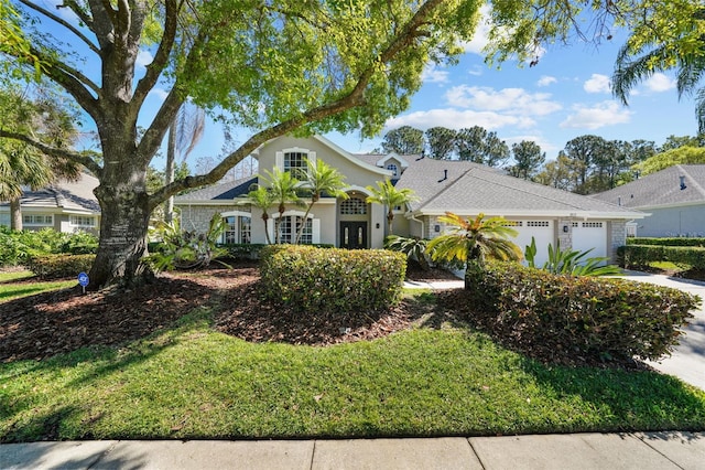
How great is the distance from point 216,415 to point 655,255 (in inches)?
705

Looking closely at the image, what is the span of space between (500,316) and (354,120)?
6.21 metres

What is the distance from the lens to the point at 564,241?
43.9 feet

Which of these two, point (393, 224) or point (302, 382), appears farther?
point (393, 224)

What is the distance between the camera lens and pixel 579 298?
4.26 m

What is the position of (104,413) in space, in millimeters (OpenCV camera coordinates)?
(-2614, 1872, 3191)

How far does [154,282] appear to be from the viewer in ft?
22.4

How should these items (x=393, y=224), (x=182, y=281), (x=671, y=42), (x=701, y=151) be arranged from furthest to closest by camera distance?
(x=701, y=151) → (x=393, y=224) → (x=182, y=281) → (x=671, y=42)

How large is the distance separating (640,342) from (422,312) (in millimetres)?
3061

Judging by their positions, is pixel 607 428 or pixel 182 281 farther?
pixel 182 281

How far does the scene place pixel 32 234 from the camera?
47.4 ft

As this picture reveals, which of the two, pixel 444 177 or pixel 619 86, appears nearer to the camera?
pixel 619 86

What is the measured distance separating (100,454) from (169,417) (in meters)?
0.56

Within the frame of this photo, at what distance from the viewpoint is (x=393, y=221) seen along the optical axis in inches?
683

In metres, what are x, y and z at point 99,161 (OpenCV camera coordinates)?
(-17.09, -4.95, 20.50)

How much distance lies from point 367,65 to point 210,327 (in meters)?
6.28

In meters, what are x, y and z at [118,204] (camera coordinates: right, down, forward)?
(-4.99, -0.65, 6.46)

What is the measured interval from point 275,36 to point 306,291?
6026 mm

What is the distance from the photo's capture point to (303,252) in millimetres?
6137

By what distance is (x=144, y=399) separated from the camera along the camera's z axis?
11.0 feet

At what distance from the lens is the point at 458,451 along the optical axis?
9.25 ft

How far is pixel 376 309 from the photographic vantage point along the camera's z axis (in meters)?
5.54

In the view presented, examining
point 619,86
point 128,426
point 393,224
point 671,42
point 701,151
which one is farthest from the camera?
point 701,151
